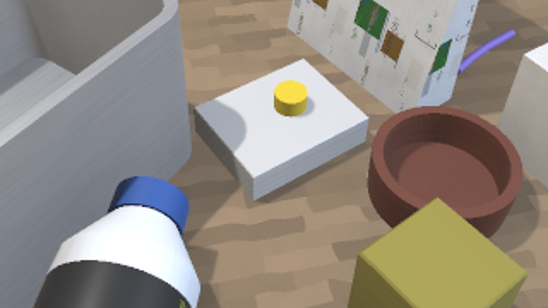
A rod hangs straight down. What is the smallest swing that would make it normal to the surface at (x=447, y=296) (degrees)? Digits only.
0

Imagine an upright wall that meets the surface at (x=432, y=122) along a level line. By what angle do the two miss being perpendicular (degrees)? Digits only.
88

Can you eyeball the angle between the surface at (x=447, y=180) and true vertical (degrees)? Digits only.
90

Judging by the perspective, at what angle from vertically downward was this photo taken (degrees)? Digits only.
41

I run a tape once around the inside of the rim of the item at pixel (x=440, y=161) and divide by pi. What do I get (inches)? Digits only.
2

